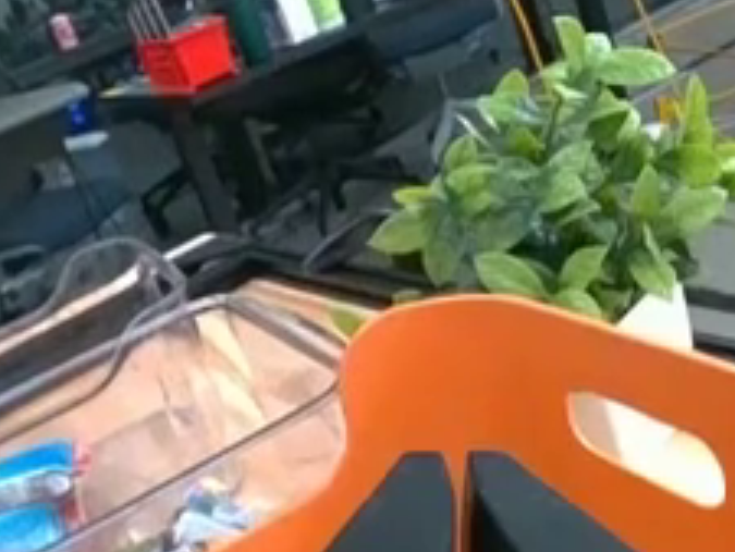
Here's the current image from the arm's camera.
Q1. Pixel <213, 174>: less than 6 m from camera?
A: No
B: Yes
A1. B: Yes

Q2. Along the viewing direction, how far away is pixel <240, 132>?
A: 1.56 m
B: 2.64 m
A2. B: 2.64 m

Q3. Report the depth value at pixel <439, 321>.
A: 0.20 m
B: 0.34 m
A3. B: 0.34 m

